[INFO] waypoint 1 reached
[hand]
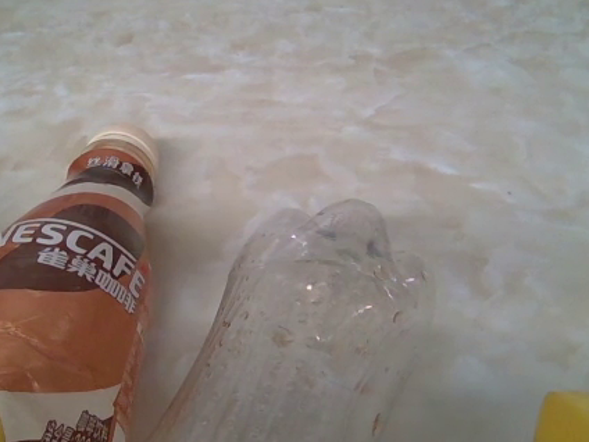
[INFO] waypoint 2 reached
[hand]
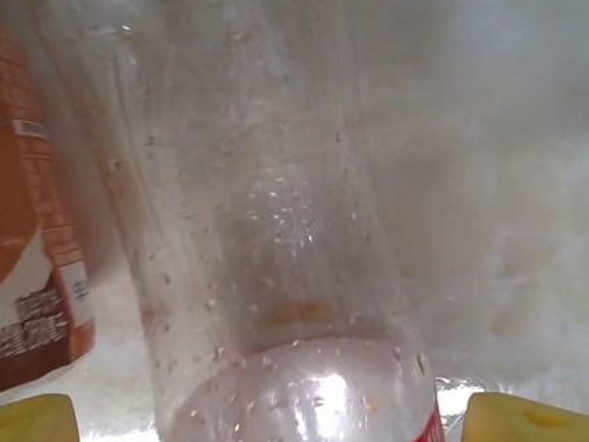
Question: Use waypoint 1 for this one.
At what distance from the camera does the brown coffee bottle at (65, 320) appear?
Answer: The depth is 14.0 centimeters.

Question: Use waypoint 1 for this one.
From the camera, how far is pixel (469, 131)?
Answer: It's roughly 28.0 centimeters from the lens.

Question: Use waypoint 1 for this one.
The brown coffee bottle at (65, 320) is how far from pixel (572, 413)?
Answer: About 11.6 centimeters apart.

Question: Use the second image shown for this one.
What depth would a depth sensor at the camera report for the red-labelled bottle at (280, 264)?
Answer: 15.2 centimeters from the camera.

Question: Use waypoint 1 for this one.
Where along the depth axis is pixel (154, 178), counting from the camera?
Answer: 23.8 centimeters or so.

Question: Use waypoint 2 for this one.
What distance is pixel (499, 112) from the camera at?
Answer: The camera is 14.0 centimeters from pixel (499, 112).

